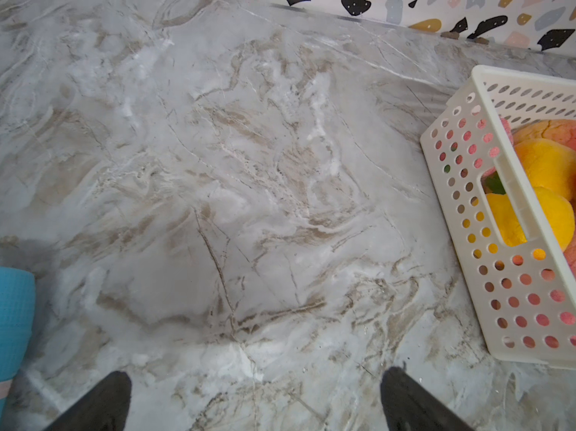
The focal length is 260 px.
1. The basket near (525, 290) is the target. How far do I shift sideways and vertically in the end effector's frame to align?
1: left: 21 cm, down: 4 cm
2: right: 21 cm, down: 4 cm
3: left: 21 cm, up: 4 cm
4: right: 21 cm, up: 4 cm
2
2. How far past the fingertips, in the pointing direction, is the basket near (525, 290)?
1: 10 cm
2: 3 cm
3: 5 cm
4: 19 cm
1
